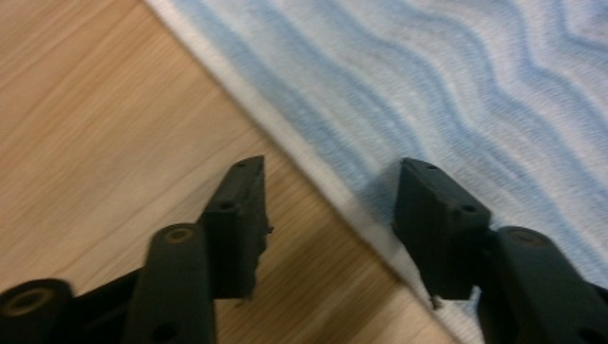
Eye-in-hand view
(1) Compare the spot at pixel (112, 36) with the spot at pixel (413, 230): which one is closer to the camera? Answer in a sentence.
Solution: Between the spot at pixel (112, 36) and the spot at pixel (413, 230), the one that comes first in depth is the spot at pixel (413, 230).
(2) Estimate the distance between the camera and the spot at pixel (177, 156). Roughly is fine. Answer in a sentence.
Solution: The range from the camera to the spot at pixel (177, 156) is 5 in.
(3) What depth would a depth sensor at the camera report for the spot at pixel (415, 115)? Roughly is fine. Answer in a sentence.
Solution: From the viewpoint of this photo, the spot at pixel (415, 115) is 5 in away.
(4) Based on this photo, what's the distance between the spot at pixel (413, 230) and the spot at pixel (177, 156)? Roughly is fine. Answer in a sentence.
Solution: The spot at pixel (413, 230) and the spot at pixel (177, 156) are 3 in apart.
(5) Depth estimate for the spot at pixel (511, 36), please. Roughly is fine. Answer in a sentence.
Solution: Relative to the camera, the spot at pixel (511, 36) sits at a depth of 5 in.
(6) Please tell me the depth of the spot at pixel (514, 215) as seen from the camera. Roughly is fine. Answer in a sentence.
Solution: The camera is separated from the spot at pixel (514, 215) by 4 in.
